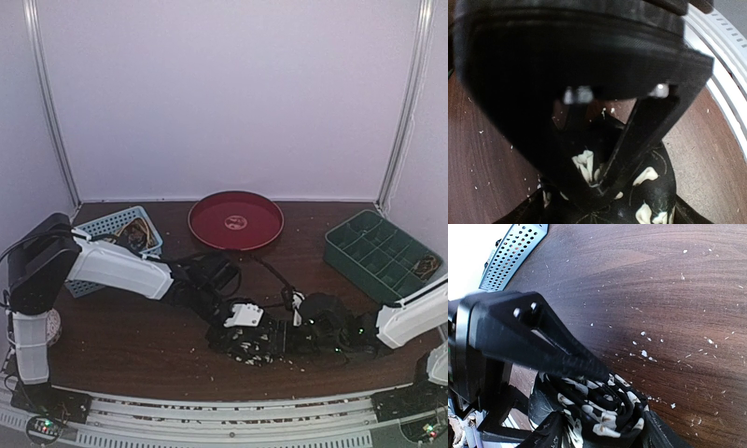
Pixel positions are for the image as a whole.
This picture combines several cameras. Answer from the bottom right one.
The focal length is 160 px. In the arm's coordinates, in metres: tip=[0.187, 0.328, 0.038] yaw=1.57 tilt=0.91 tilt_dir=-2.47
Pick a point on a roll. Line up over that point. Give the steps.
Roll: pixel (588, 403)
Spot straight below the gripper: (602, 420)
Gap right in the image ≈ 0.006 m (measured in the arm's xy plane; from this camera angle, the point appears left of the landing spot)
Gap up in the image ≈ 0.015 m
Image right, in the arm's axes = (cos(yaw), sin(yaw)) = (cos(1.57), sin(1.57)) = (0.001, 1.000)
Image up, in the arm's axes = (-sin(yaw), cos(yaw)) = (-1.000, 0.001)
Move = gap right × image right + gap up × image up = 0.006 × (0.001, 1.000) + 0.015 × (-1.000, 0.001) = (-0.015, 0.006) m
Target = tip + move = (0.187, 0.328) + (-0.015, 0.006) = (0.172, 0.334) m
Length of the move = √((-0.015)² + 0.006²) = 0.016 m
Lined up before the move (within 0.02 m)? 0.016 < 0.02, so yes
